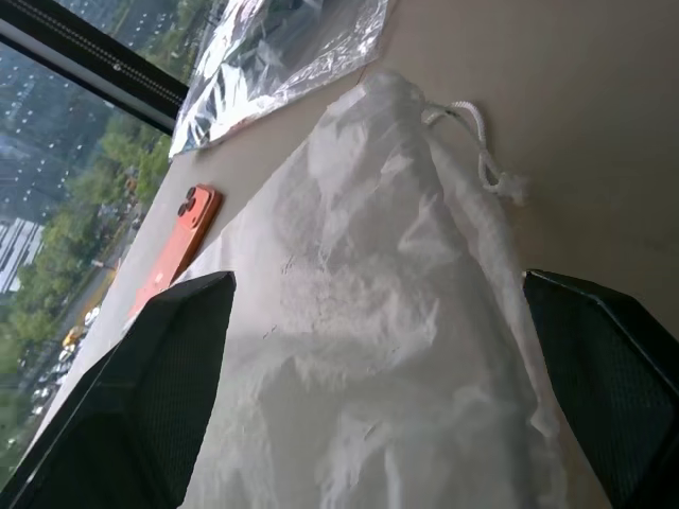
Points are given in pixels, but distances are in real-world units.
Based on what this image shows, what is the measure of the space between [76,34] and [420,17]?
606mm

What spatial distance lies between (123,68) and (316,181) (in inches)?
26.77

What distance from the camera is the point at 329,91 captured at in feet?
1.020

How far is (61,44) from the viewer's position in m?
0.624

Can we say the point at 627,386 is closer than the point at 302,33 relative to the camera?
Yes

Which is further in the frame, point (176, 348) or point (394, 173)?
point (394, 173)

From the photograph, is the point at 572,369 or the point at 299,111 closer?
the point at 572,369

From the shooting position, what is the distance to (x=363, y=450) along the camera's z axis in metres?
0.098

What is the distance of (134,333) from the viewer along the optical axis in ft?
0.216

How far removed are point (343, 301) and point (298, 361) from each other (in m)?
0.025

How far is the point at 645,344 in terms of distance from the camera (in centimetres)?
6.4

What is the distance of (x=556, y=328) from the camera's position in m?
0.085

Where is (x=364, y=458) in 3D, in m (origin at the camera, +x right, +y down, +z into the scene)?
(0.006, 0.047, 0.096)

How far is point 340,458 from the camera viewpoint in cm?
10.5

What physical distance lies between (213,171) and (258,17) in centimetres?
15.9

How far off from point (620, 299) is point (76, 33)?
796 mm

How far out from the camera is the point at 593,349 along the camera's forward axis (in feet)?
0.242

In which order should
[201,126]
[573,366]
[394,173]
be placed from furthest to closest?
[201,126]
[394,173]
[573,366]

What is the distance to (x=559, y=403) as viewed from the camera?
0.085 m

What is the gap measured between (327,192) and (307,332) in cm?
4.7

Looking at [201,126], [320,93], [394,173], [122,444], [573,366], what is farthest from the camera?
[201,126]

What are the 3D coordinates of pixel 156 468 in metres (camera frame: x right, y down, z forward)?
(-0.028, 0.033, 0.063)

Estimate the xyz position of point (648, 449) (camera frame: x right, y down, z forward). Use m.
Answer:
(0.046, 0.029, 0.062)
